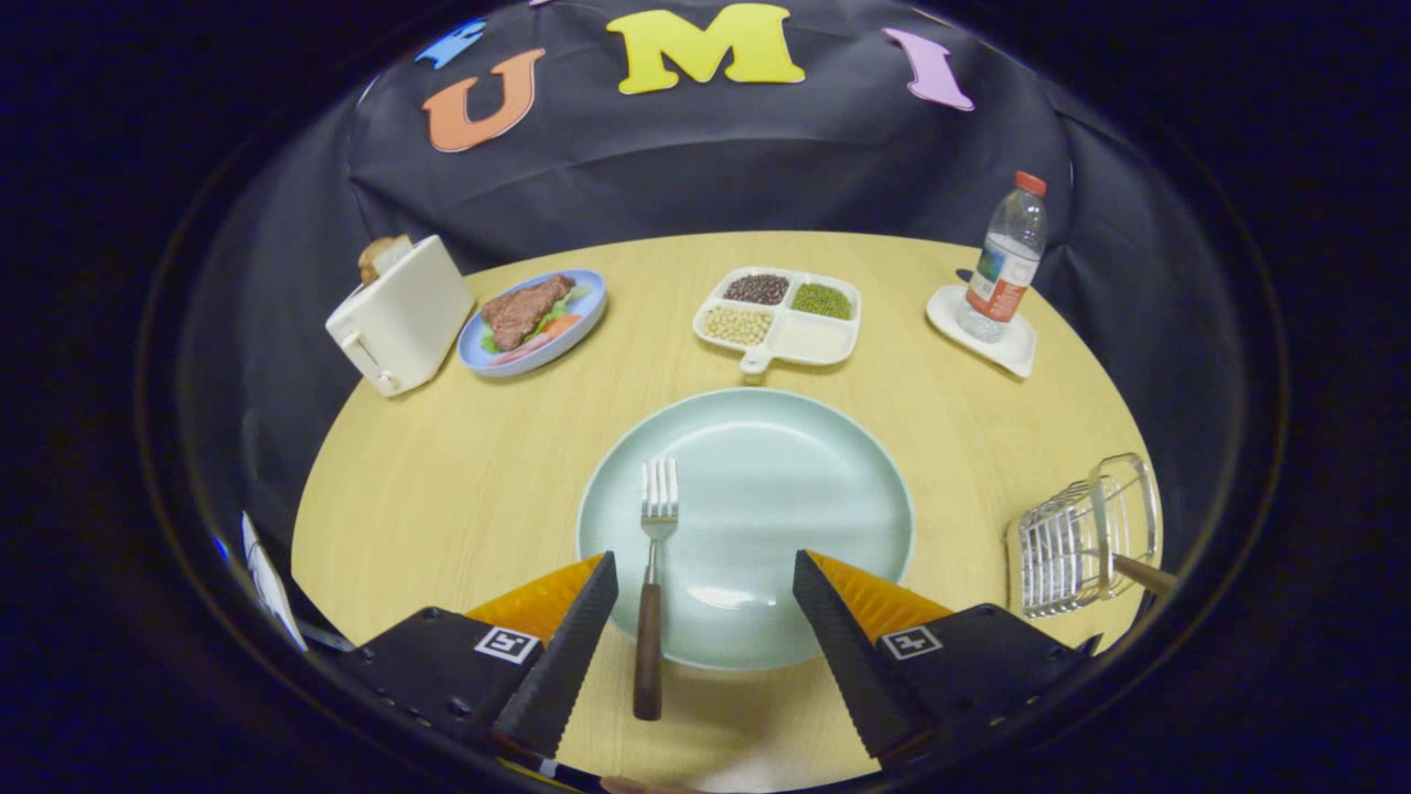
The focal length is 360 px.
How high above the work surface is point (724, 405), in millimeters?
20 mm
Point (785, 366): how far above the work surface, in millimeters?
0 mm
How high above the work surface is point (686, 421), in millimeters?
18 mm
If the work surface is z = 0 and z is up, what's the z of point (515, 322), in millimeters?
33 mm
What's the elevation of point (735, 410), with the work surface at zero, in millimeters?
16 mm
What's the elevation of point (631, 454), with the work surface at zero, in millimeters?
20 mm
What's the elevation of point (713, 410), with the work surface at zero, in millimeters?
18 mm
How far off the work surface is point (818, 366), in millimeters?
0 mm
